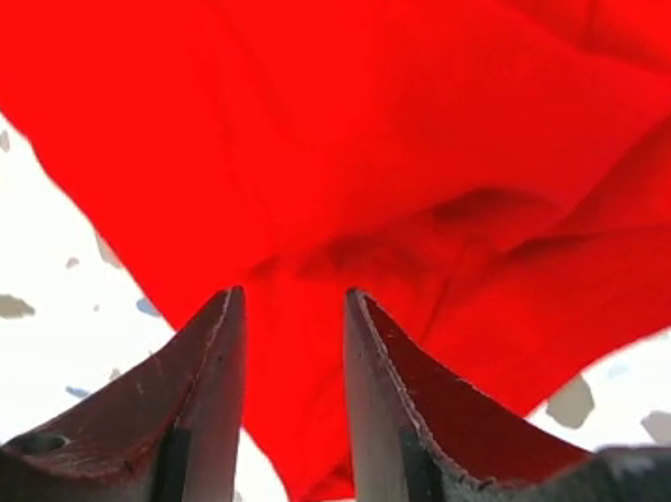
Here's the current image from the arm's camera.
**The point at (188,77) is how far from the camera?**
Estimated at 24cm.

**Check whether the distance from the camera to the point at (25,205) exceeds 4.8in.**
yep

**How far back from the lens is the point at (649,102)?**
It's roughly 19cm from the lens.

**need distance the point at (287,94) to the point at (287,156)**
My estimate is 2cm.

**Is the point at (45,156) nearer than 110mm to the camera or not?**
nope

